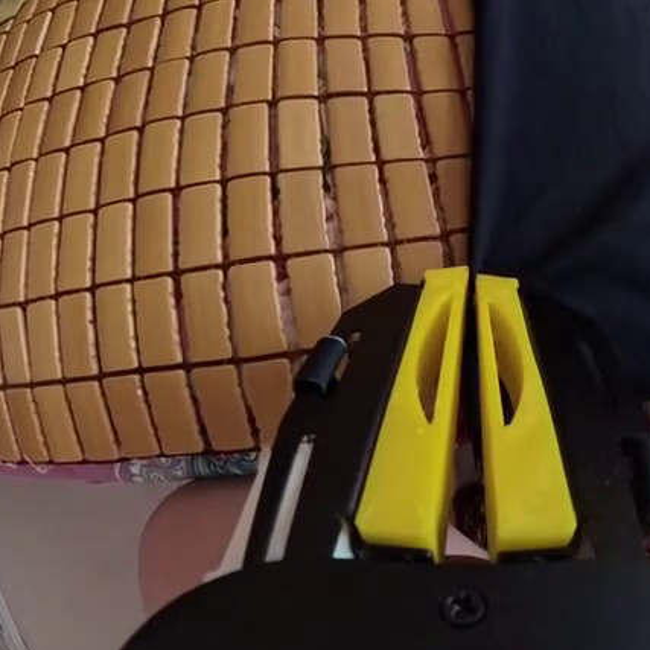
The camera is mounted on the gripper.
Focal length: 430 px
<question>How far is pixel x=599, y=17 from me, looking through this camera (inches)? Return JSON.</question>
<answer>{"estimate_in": 7.9}</answer>
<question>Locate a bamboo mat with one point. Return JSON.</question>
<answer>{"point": [201, 134]}</answer>
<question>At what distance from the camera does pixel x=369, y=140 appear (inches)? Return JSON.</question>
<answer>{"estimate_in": 8.6}</answer>
